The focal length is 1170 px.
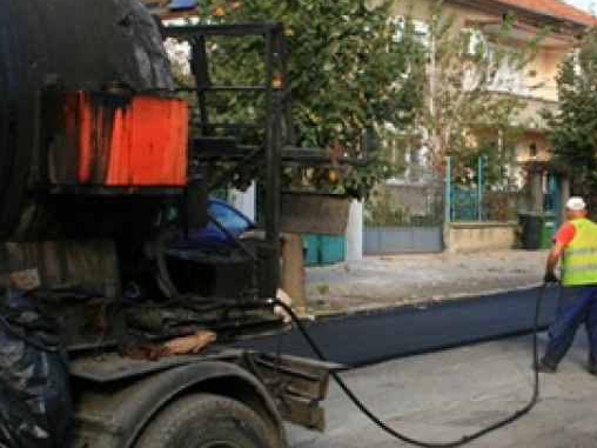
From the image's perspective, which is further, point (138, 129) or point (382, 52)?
point (382, 52)

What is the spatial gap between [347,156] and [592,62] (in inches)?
753

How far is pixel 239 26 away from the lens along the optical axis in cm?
618

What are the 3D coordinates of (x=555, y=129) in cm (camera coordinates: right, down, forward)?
(557, -205, 2502)

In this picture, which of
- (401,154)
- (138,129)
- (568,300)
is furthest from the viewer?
(401,154)

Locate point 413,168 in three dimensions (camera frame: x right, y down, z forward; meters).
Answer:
(2.30, -1.11, 23.41)

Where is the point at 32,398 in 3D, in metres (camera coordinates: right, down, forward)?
(-0.98, 0.65, 4.52)

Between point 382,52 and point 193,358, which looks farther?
point 382,52

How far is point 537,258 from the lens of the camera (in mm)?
23774

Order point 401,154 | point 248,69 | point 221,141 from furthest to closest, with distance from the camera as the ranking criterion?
point 401,154, point 248,69, point 221,141

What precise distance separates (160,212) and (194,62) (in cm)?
141

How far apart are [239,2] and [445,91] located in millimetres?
11321

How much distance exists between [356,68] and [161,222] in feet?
30.3

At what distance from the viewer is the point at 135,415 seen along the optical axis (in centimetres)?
474

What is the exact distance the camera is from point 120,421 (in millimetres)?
4716

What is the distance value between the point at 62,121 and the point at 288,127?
5.49 ft

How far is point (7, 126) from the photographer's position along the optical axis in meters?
4.68

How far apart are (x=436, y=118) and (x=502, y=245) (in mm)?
3191

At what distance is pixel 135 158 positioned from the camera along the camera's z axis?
4.82m

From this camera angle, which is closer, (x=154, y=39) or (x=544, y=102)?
(x=154, y=39)

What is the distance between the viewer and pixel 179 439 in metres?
4.85

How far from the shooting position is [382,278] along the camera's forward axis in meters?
19.0

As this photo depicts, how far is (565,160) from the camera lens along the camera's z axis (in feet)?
84.0
